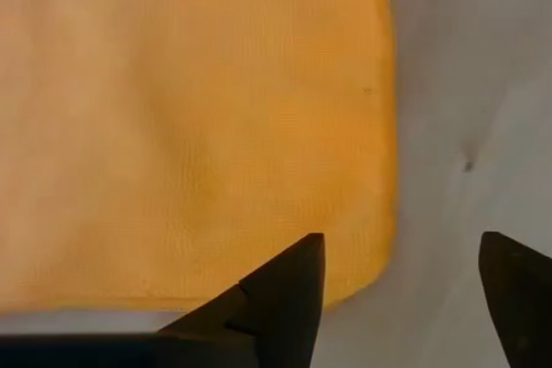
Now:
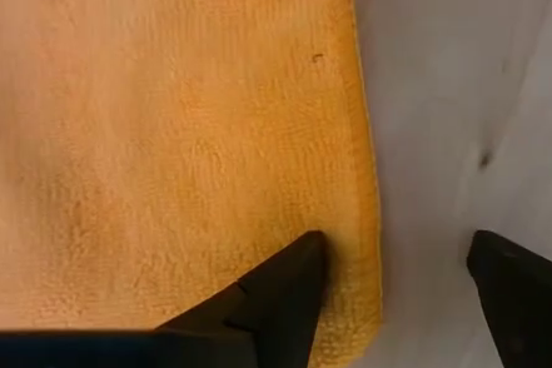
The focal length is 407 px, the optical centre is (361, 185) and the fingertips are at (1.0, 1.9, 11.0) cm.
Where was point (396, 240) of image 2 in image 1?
[404, 215]
